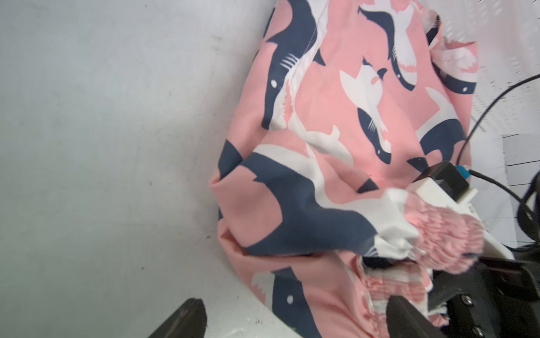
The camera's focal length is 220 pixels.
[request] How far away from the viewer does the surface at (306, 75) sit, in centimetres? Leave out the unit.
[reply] 16.0
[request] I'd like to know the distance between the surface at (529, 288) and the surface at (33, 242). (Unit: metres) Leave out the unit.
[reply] 0.270
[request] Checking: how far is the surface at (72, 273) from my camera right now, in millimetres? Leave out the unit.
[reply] 93
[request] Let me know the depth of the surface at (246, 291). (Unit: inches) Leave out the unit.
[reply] 5.1
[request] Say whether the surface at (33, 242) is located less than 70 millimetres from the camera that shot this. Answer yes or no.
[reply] No.
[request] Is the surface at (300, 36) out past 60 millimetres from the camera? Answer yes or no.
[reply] Yes.
